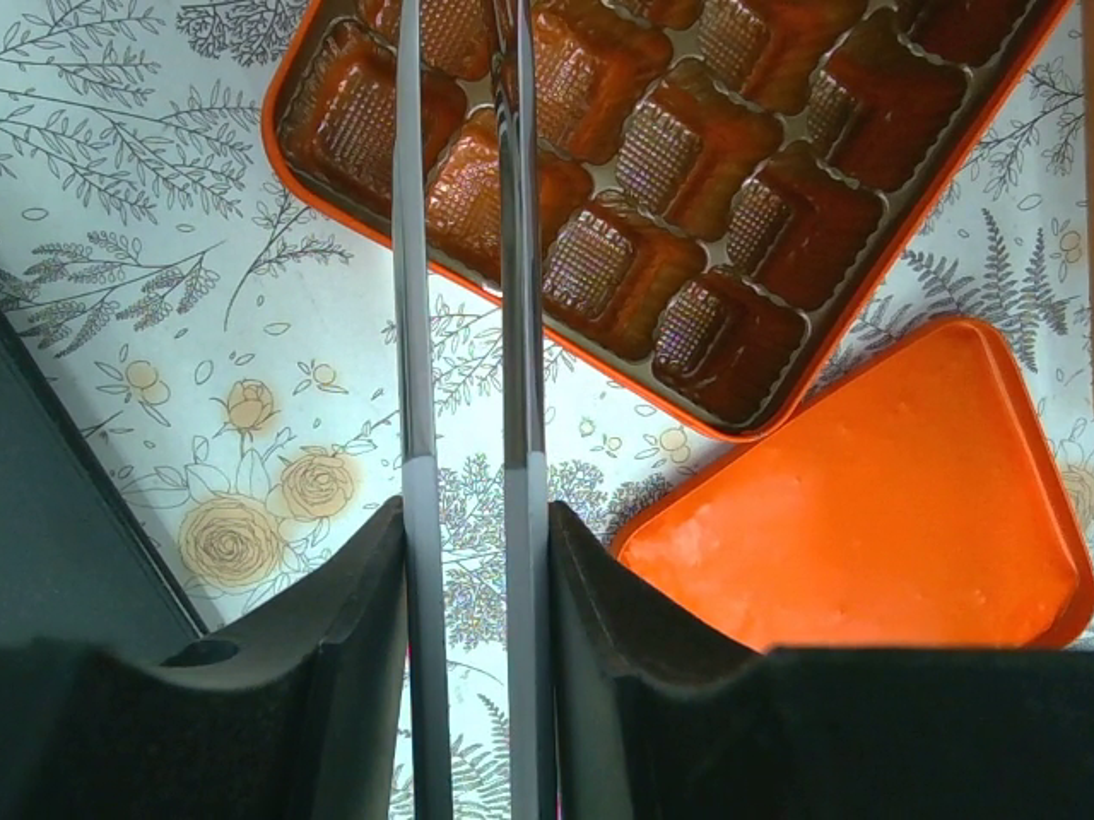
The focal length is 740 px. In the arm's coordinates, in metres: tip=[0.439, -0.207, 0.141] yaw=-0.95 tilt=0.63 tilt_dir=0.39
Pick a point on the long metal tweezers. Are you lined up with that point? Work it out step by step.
Long metal tweezers: at (409, 187)
Spot straight below the gripper: (427, 379)
Gap right in the image ≈ -0.013 m
Gap up in the image ≈ 0.063 m
Image right, in the arm's axes = (cos(yaw), sin(yaw)) = (cos(-0.95), sin(-0.95)) = (0.582, -0.813)
Image up, in the arm's axes = (-sin(yaw), cos(yaw)) = (0.813, 0.582)
Move = gap right × image right + gap up × image up = -0.013 × (0.582, -0.813) + 0.063 × (0.813, 0.582) = (0.044, 0.047) m
Target = tip + move = (0.439, -0.207) + (0.044, 0.047) = (0.483, -0.160) m
Length of the move = √(0.044² + 0.047²) = 0.064 m
Lined up (within 0.02 m)? 0.064 ≥ 0.02, so no
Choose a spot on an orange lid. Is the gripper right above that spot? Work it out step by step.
Orange lid: at (877, 528)
Spot straight below the gripper: (427, 379)
Gap right in the image ≈ 0.195 m
Gap up in the image ≈ -0.072 m
Image right, in the arm's axes = (cos(yaw), sin(yaw)) = (cos(-0.95), sin(-0.95)) = (0.582, -0.813)
Image up, in the arm's axes = (-sin(yaw), cos(yaw)) = (0.813, 0.582)
Move = gap right × image right + gap up × image up = 0.195 × (0.582, -0.813) + (-0.072) × (0.813, 0.582) = (0.055, -0.200) m
Target = tip + move = (0.439, -0.207) + (0.055, -0.200) = (0.494, -0.407) m
Length of the move = √(0.055² + (-0.200)²) = 0.207 m
Lined up (within 0.02 m)? 0.207 ≥ 0.02, so no
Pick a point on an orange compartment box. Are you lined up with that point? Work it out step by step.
Orange compartment box: at (761, 128)
Spot straight below the gripper: (427, 379)
Gap right in the image ≈ 0.109 m
Gap up in the image ≈ 0.087 m
Image right, in the arm's axes = (cos(yaw), sin(yaw)) = (cos(-0.95), sin(-0.95)) = (0.582, -0.813)
Image up, in the arm's axes = (-sin(yaw), cos(yaw)) = (0.813, 0.582)
Move = gap right × image right + gap up × image up = 0.109 × (0.582, -0.813) + 0.087 × (0.813, 0.582) = (0.134, -0.038) m
Target = tip + move = (0.439, -0.207) + (0.134, -0.038) = (0.573, -0.245) m
Length of the move = √(0.134² + (-0.038)²) = 0.139 m
Lined up (within 0.02 m)? 0.139 ≥ 0.02, so no
